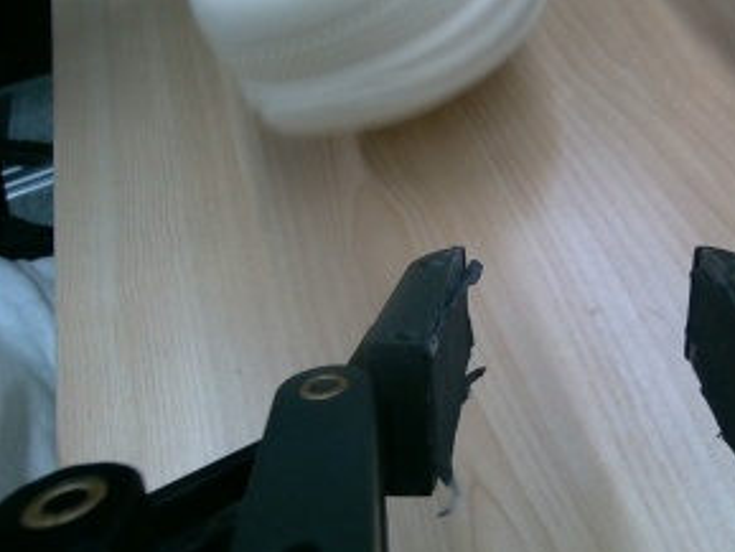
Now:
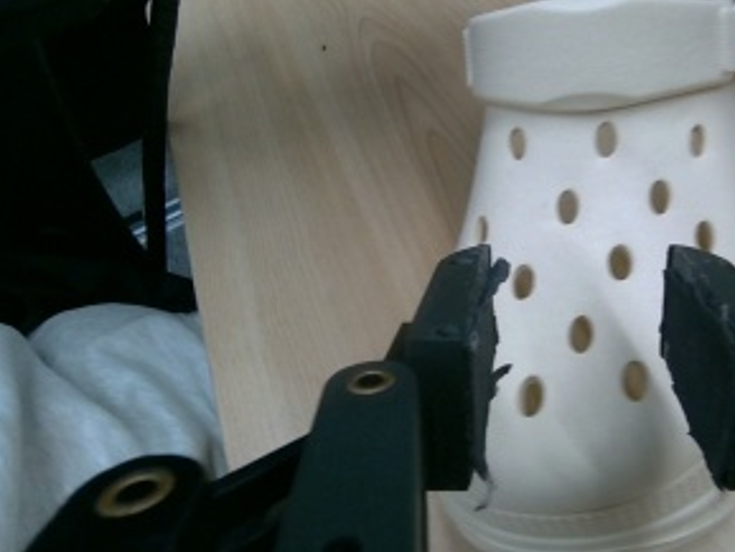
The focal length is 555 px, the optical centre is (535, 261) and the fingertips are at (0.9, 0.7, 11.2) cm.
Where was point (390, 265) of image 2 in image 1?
[259, 235]
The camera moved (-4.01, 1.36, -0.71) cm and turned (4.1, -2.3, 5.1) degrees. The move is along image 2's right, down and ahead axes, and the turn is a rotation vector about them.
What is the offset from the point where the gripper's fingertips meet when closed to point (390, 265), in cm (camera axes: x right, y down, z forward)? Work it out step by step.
In image 1: (259, 235)
Lens distortion: small
Corrected for the turn = (259, 235) rotated by (-4.1, 2.3, -5.1) degrees = (287, 298)
Disparity in x = 287 - 390 = -103 px
Pixels from centre = 287 - 535 = -248 px
Depth = (focal length × move right - pixels from centre × move ahead) / disparity = (555 × (-4.01) - (-248) × (-0.71)) / (-103) = (-2225.55 - 176.08) / (-103) = -2401.63 / (-103) = 23.3 cm
Right of the camera = (x - centre x) × depth / focal length = (390 - 535) × 23.3 / 555 = -6.1 cm
Down from the camera = (y - centre y) × depth / focal length = (265 - 261) × 23.3 / 555 = 0.2 cm
From the fingertips = (right, down, depth) - fingertips = (-6.1, 0.2, 23.3) - (0.9, 0.7, 11.2) = (-7.0, -0.5, 12.1) cm
Between the fingers? no
